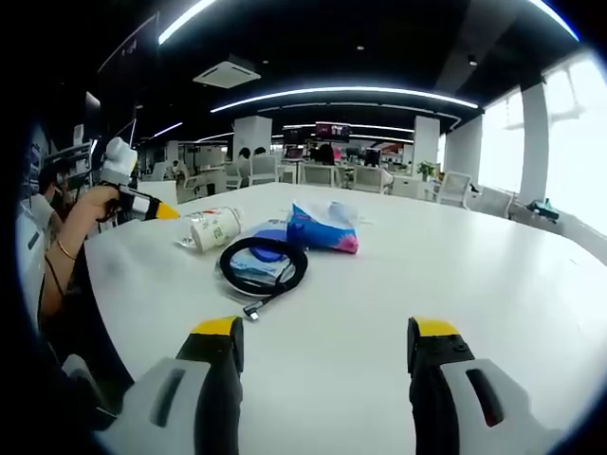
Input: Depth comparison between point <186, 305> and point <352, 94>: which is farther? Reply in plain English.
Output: Of point <186, 305> and point <352, 94>, the one farther from the camera is point <352, 94>.
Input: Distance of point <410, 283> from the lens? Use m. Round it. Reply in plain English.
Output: Looking through the camera, point <410, 283> is about 0.27 m away.
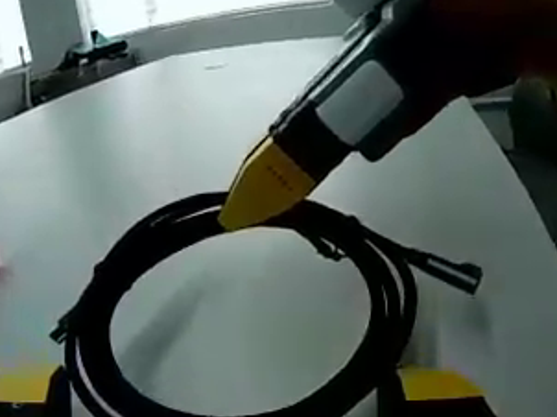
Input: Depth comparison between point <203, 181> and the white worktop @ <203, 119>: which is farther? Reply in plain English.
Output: Of point <203, 181> and the white worktop @ <203, 119>, the one farther from the camera is the white worktop @ <203, 119>.
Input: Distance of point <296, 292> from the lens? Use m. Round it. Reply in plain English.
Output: Looking through the camera, point <296, 292> is about 0.20 m away.
